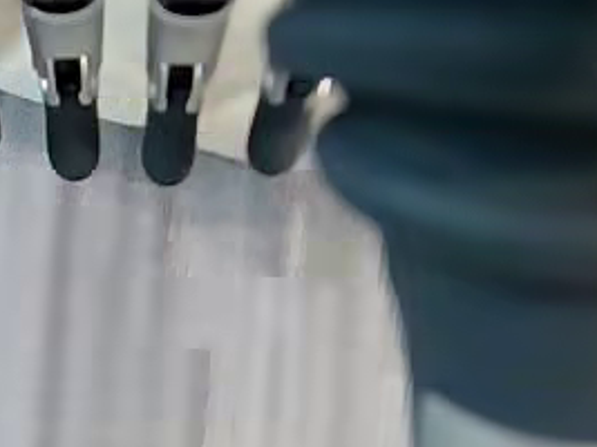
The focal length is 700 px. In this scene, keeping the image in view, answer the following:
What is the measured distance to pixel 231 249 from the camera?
0.772 meters

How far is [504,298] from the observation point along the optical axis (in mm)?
62

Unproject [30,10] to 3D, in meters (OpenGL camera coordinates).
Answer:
(-0.057, 0.046, -0.147)

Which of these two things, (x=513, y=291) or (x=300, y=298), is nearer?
(x=513, y=291)

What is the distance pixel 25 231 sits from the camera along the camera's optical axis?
2.038 feet

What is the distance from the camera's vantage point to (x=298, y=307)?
0.836m

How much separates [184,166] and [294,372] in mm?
672

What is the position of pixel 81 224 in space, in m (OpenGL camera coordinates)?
(-0.210, 0.000, -0.658)

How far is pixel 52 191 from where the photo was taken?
25.23 inches

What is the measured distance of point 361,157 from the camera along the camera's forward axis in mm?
68

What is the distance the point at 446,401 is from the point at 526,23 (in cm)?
3.8

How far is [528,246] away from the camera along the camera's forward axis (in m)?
0.059

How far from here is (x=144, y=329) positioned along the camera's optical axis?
69.6cm

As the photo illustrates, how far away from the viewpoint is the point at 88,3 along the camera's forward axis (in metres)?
0.148

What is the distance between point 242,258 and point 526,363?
28.47 inches

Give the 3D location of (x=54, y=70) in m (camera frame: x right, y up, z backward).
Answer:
(-0.059, 0.037, -0.165)

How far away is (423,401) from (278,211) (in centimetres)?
73.9

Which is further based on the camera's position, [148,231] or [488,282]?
[148,231]

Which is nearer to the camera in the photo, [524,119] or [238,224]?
[524,119]

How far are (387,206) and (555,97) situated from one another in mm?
17

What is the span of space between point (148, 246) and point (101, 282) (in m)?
0.064
